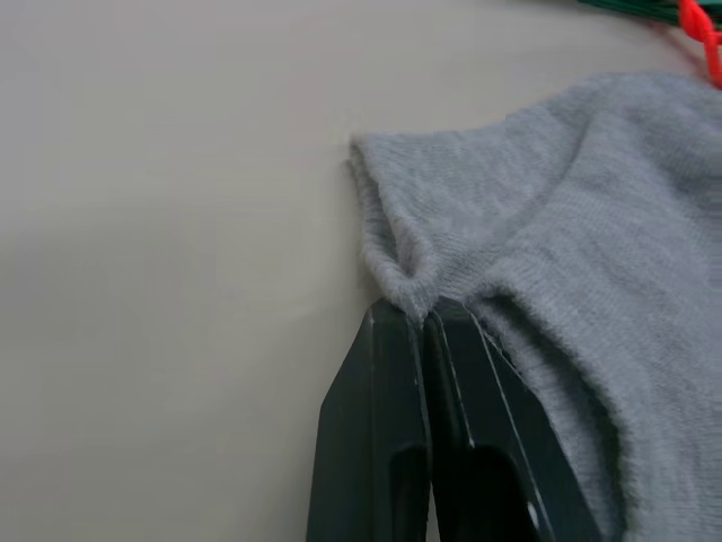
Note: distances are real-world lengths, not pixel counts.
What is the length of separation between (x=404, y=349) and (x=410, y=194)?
0.050 metres

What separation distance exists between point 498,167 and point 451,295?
0.165ft

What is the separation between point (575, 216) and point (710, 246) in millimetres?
51

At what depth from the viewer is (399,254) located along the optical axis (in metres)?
0.096

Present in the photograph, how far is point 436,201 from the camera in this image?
0.359 feet

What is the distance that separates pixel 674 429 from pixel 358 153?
0.307 feet

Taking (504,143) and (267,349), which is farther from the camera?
(504,143)

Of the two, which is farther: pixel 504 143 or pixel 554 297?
pixel 504 143

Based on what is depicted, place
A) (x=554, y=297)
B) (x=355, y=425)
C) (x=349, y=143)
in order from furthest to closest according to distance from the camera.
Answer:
1. (x=349, y=143)
2. (x=554, y=297)
3. (x=355, y=425)

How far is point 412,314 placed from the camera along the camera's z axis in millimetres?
80

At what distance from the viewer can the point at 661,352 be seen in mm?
95

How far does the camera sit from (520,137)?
137 mm

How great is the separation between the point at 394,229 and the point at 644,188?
0.276ft

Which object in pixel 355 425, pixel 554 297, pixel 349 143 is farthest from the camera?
pixel 349 143

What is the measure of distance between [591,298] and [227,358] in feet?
0.259

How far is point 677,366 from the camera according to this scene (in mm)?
94

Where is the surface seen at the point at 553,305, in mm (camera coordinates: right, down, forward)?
(39, 7, 88)

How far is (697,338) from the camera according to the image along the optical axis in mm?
100

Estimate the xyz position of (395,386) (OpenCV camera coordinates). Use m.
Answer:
(0.005, 0.016, 0.062)

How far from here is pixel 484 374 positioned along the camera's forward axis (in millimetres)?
66

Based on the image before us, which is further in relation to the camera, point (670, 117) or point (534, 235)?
point (670, 117)

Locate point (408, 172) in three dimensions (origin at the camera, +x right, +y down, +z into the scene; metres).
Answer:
(0.013, -0.025, 0.113)

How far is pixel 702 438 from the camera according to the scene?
0.086m
